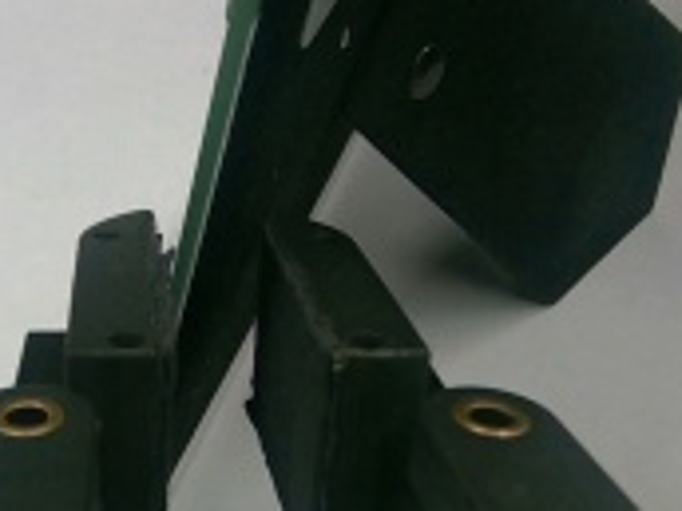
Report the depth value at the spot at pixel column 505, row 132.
18.2 centimetres
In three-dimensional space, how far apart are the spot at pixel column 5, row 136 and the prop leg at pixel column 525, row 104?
15.3 centimetres
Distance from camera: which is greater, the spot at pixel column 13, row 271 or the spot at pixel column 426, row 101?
the spot at pixel column 13, row 271
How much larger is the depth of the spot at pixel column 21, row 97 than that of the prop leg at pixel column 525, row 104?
8.3 centimetres
